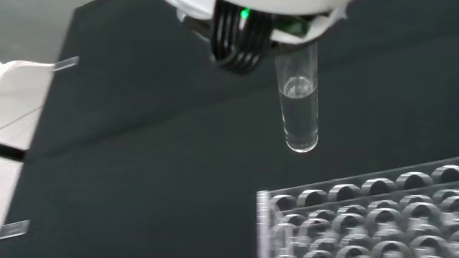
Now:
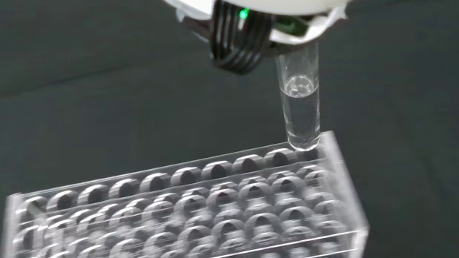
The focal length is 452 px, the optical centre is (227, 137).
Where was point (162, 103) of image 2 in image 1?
[373, 104]
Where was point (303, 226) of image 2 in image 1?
out of view
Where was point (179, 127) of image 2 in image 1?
[397, 128]
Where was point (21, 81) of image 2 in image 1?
[227, 89]
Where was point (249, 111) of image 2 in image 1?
out of view
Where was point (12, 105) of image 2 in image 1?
[222, 112]
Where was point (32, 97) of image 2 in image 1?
[239, 103]
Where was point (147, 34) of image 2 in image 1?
[347, 35]
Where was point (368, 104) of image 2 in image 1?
out of view
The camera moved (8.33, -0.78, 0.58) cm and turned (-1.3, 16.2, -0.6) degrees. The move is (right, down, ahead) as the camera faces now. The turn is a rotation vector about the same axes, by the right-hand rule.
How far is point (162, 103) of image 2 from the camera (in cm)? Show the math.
In image 1: (373, 104)
Lens distortion: small
Without the rotation = (373, 104) rotated by (1.3, -16.2, 0.6) degrees = (241, 96)
Parallax in x = 241 - 162 = 79 px
Pixels from centre = 241 - 227 = 14 px
Depth = (focal length · move right - pixels from centre · move ahead) / parallax = (452 · 8.33 - 14 · 0.58) / 79 = (3765.16 - 8.12) / 79 = 3757.04 / 79 = 47.6 cm
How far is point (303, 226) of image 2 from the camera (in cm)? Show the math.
In image 1: out of view, so can't triangulate
Depth ≈ 38.0 cm
